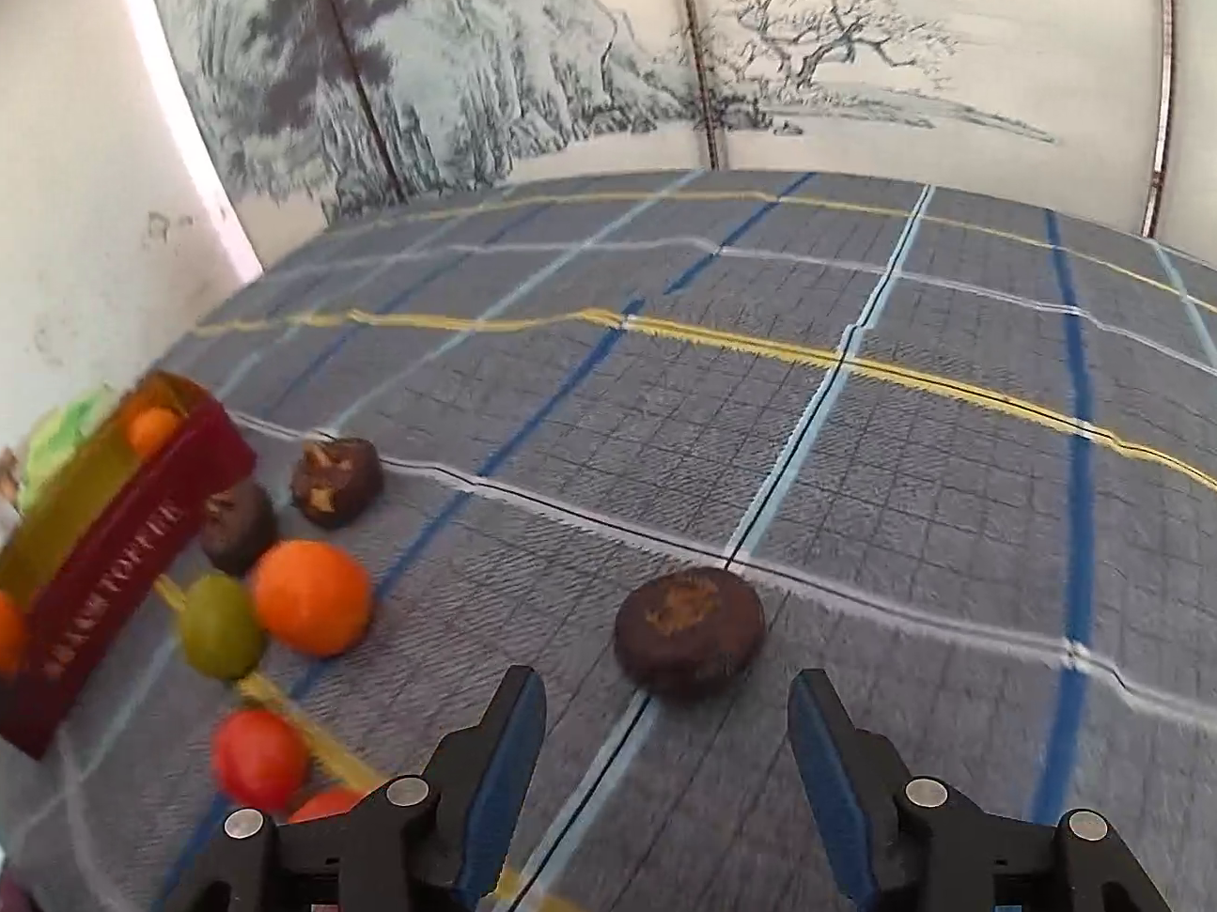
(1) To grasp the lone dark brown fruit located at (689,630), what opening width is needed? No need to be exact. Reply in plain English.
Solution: To fit around the lone dark brown fruit located at (689,630), the fingers should spread 4 cm.
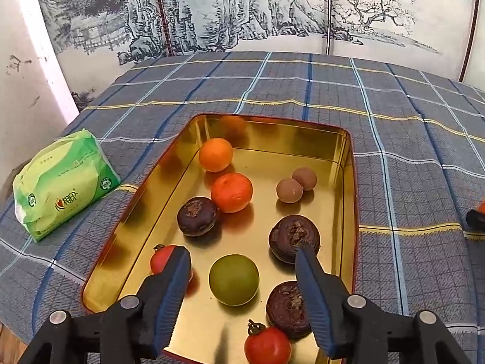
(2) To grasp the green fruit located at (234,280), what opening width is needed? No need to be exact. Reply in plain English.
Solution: To fit around the green fruit located at (234,280), the fingers should spread 4 cm.
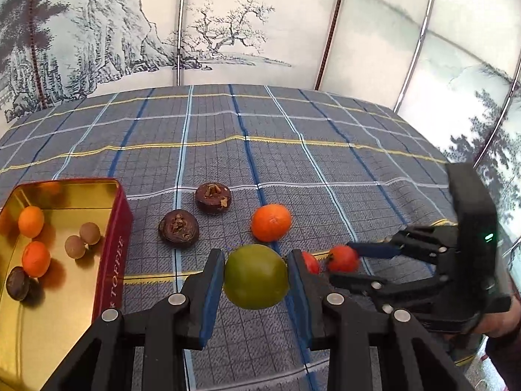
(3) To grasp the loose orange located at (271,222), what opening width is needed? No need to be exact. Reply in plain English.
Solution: To fit around the loose orange located at (271,222), the fingers should spread 4 cm.
